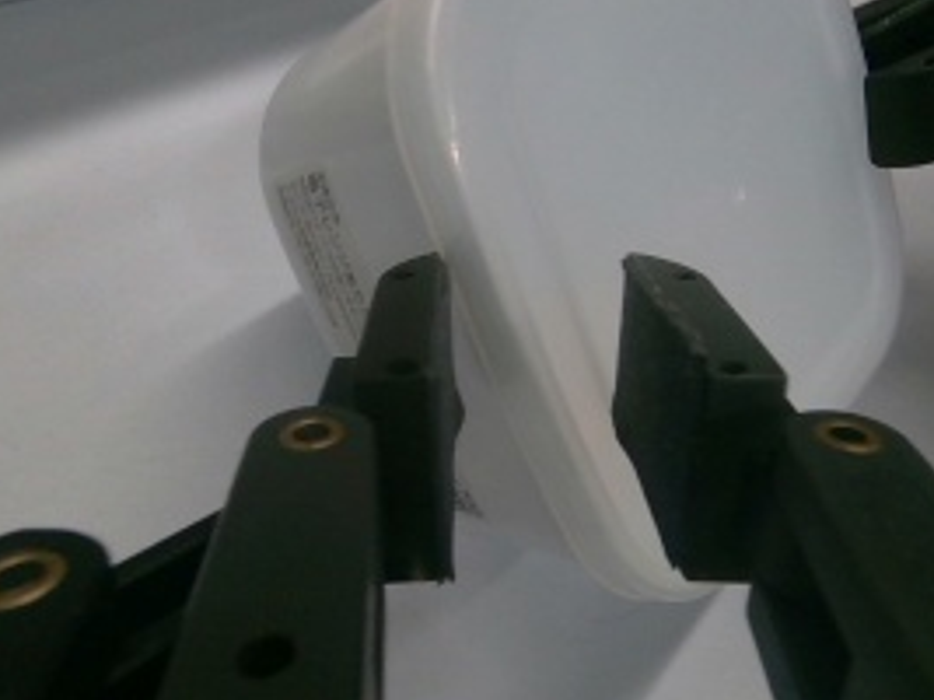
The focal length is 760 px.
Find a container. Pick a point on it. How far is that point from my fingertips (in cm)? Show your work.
Where the fingertips would meet: at (554, 353), depth ≈ 11.2 cm
Container: at (582, 106), depth ≈ 12.3 cm
Ahead = object depth - fingertip depth = 12.3 - 11.2 = 1.1 cm
Right of the fingertips ≈ 0.6 cm
Down from the fingertips ≈ -4.0 cm
Total distance = sqrt(ahead^2 + right^2 + down^2) = sqrt(1.1^2 + 0.6^2 + (-4.0)^2) = 4.2 cm
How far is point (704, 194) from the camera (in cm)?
14.6
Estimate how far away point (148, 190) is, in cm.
18.9
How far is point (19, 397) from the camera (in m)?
0.153
